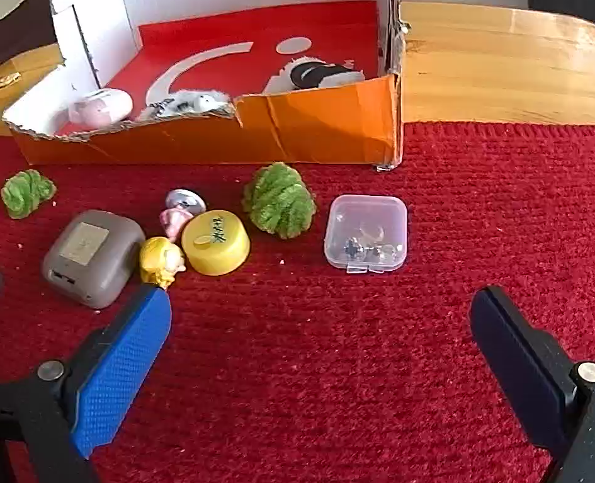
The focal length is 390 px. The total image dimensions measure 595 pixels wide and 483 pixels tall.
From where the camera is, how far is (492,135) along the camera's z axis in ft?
0.685

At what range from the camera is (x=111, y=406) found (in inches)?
3.00

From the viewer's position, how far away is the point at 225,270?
0.561ft

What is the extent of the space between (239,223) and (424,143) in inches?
4.60

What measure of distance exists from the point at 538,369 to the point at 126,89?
0.359 metres

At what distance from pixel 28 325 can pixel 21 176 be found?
0.107 meters

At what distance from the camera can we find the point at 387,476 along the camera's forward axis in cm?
11.0

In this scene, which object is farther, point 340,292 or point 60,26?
point 60,26

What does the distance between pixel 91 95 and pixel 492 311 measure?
0.295 m

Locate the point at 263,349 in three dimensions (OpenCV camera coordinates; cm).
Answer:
(-1.3, 4.2, 14.7)

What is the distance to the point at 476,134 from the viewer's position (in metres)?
0.213

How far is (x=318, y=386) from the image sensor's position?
135 mm

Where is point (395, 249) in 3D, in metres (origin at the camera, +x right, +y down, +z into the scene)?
(0.040, 0.004, 0.155)

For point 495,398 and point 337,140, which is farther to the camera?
point 337,140

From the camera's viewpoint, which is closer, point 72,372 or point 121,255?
point 72,372

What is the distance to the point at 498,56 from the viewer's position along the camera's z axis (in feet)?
0.934

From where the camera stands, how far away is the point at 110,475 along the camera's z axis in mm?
117

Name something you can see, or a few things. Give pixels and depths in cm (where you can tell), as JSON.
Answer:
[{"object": "clear plastic box", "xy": [369, 240]}, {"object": "yellow round tin", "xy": [216, 242], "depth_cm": 16.9}, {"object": "grey case", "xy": [92, 254], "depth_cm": 16.4}, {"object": "orange cardboard box", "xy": [259, 144], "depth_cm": 19.6}]
